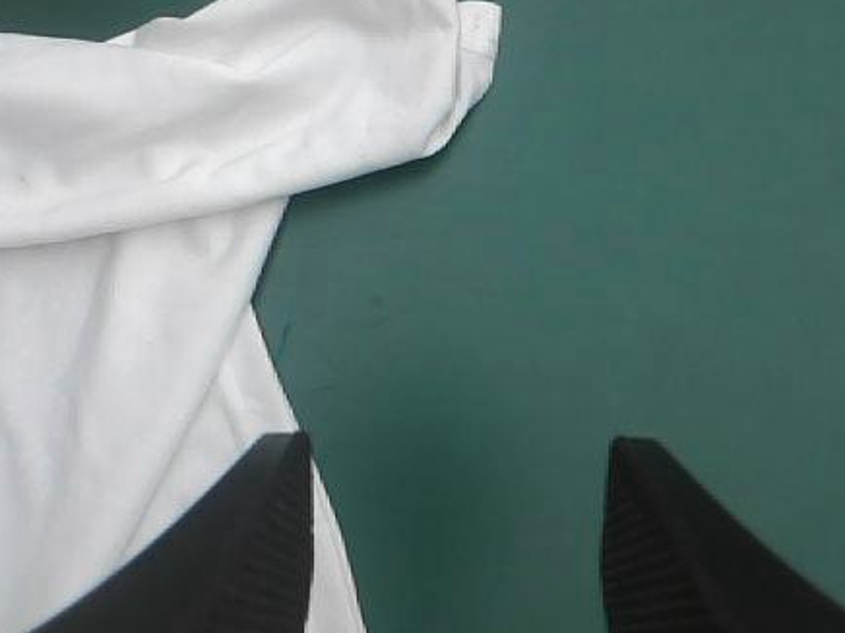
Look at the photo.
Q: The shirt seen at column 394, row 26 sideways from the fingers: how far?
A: 2.4 centimetres to the left
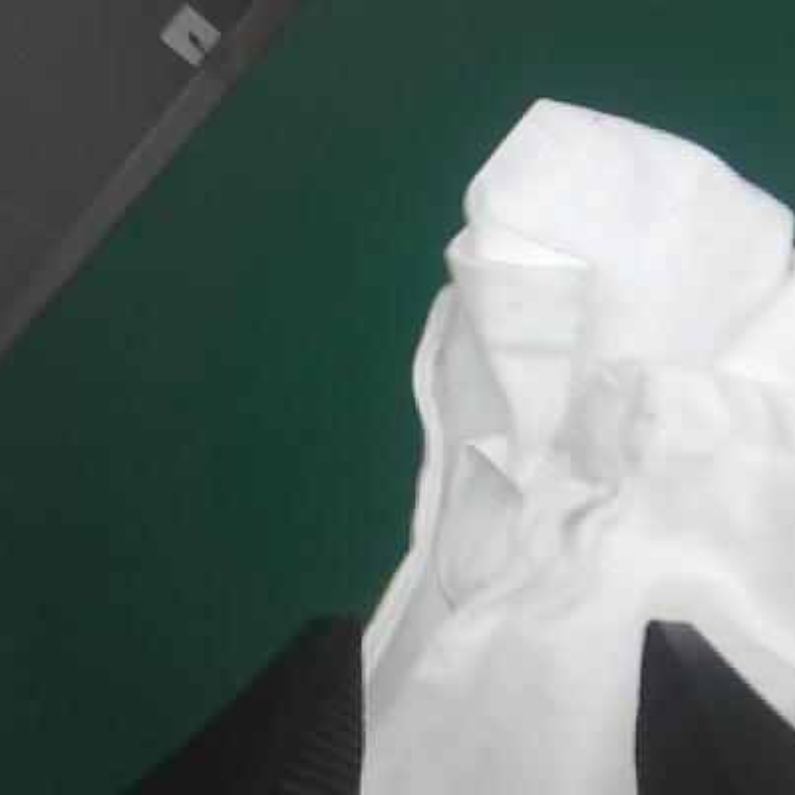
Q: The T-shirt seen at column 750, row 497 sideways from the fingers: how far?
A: 6.4 centimetres to the right
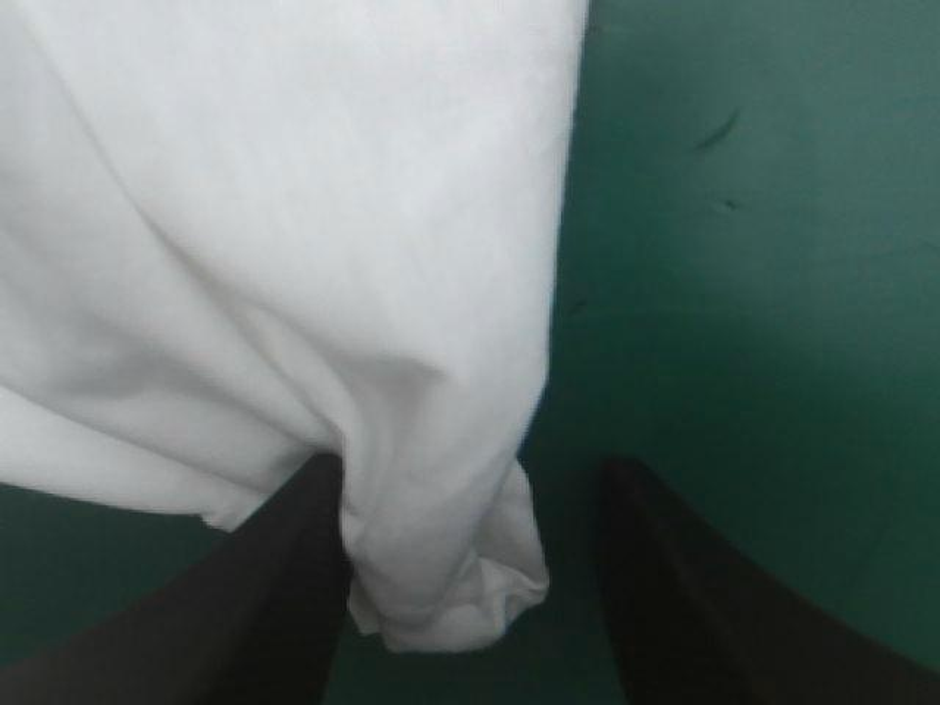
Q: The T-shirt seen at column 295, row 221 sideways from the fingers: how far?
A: 2.4 centimetres to the left
